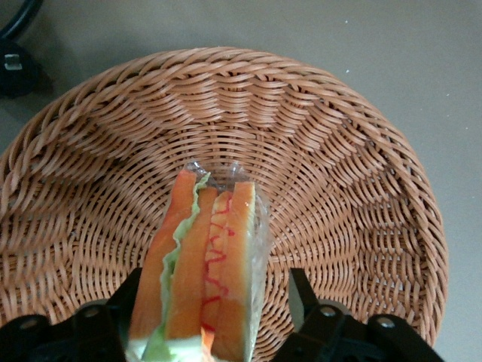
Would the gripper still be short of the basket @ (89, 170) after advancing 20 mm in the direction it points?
yep

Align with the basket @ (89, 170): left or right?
Left, no doubt.

